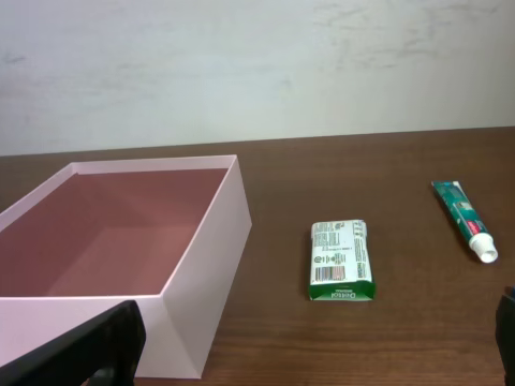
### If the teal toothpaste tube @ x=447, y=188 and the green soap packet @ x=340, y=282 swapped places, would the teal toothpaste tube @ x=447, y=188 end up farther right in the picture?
no

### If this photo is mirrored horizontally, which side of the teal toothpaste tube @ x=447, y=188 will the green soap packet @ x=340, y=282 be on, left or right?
right

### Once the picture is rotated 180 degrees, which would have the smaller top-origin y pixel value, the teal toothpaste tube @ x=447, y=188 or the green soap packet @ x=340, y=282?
the green soap packet

